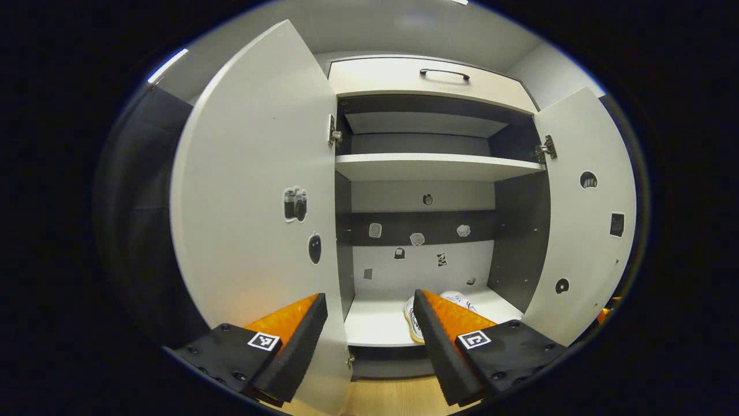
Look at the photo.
distance between the shoe cabinet @ column 430, row 167 and the bottom shelf @ column 379, row 321: 486 millimetres.
closer: the shoe cabinet @ column 430, row 167 or the point at column 466, row 185: The shoe cabinet @ column 430, row 167.
the point at column 223, row 292 distance from viewpoint: 86 millimetres.
camera depth of the bottom shelf @ column 379, row 321: 435 millimetres.
farther from lens, the point at column 388, row 218 or the point at column 307, row 315: The point at column 388, row 218.
camera depth of the point at column 435, row 100: 356 millimetres.
the point at column 401, row 344 range from camera: 316 millimetres.
